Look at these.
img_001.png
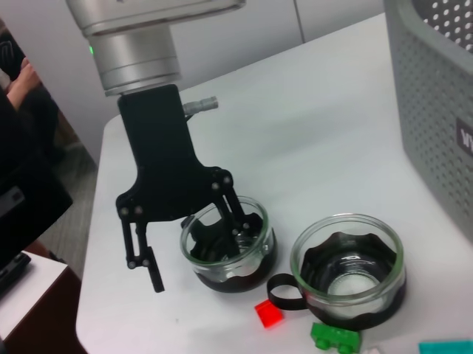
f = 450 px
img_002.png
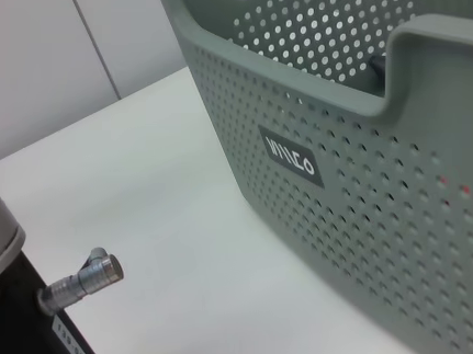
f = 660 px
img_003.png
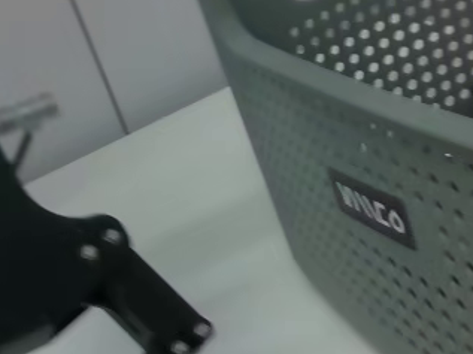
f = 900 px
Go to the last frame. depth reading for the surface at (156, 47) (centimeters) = 78.6
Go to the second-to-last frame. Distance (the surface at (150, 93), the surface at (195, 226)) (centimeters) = 28.4
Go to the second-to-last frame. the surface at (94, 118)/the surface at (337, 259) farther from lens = surface at (94, 118)
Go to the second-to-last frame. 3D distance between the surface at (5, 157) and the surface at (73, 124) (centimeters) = 8.1
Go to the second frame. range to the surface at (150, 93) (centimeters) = 73.4
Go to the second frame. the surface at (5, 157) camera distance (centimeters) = 72.3
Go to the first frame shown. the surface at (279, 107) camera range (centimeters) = 55.7
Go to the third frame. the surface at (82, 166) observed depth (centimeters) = 74.5
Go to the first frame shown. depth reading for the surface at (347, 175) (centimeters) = 42.7
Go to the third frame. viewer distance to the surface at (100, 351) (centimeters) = 50.6
